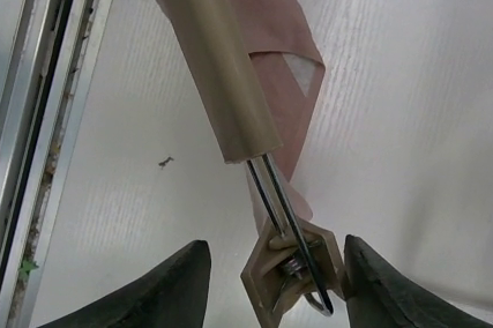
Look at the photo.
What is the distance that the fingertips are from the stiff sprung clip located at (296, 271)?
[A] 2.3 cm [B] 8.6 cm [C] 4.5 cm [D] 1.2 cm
D
